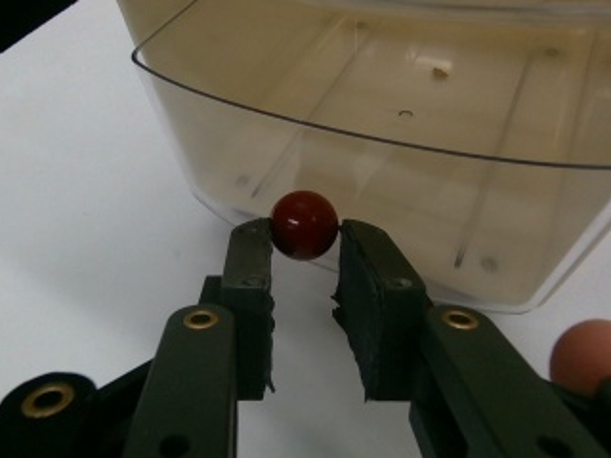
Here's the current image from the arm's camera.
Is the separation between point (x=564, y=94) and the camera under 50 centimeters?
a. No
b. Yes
b

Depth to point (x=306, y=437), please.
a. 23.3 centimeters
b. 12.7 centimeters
b

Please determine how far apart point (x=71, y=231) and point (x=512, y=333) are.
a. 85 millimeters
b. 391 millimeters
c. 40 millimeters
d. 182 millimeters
d

